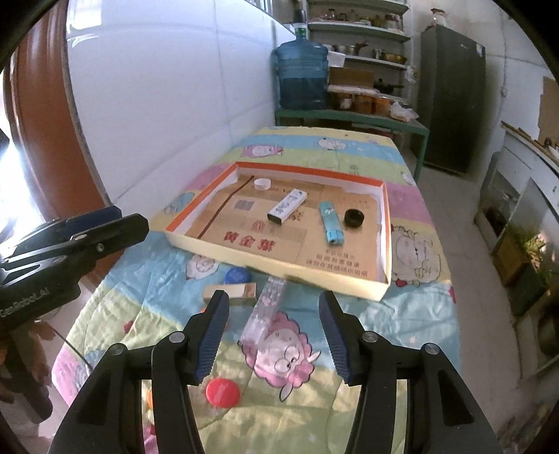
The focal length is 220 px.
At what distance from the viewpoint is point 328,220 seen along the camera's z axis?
0.301 metres

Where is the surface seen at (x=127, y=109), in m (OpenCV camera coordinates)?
(-0.247, -0.216, 0.247)

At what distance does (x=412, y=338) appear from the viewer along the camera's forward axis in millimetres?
180

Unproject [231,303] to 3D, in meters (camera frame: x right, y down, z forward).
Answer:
(-0.049, 0.072, 0.227)

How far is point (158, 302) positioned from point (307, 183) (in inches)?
12.87

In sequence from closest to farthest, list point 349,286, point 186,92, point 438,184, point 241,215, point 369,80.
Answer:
point 349,286
point 241,215
point 186,92
point 369,80
point 438,184

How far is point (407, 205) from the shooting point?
346 mm

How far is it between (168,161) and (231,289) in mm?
314

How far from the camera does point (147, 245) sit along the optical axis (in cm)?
31.0

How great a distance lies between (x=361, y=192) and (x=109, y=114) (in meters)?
0.455

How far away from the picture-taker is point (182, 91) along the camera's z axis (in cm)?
35.8

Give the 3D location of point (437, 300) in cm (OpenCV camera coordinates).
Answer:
(20.3, 7.7, 20.6)

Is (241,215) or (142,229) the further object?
(241,215)

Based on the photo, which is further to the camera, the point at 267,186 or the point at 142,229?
the point at 267,186

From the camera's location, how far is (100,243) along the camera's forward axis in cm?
9.1

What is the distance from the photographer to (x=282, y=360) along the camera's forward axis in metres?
0.183

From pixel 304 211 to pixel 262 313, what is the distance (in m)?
0.183

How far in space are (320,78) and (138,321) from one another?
117.9cm

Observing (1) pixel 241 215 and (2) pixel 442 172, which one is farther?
(2) pixel 442 172

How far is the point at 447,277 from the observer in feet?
0.742

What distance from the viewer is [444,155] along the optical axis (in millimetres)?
1495

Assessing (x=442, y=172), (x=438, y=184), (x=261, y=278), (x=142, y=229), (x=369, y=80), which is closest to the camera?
(x=142, y=229)

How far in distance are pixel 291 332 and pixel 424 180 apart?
6.062 feet
